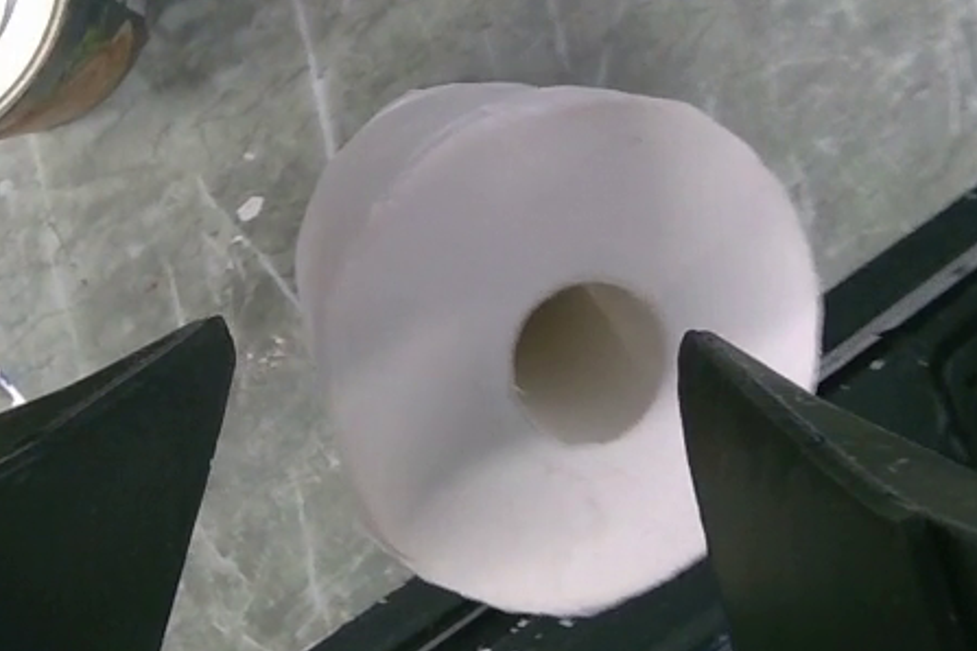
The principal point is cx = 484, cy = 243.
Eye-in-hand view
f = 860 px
In the camera frame (x right, y down, z forward), what are the coordinates of the white roll if the origin is placed at the point where the gripper's fingertips meet? Use inches. -> (0.5, -0.7, 0.7)
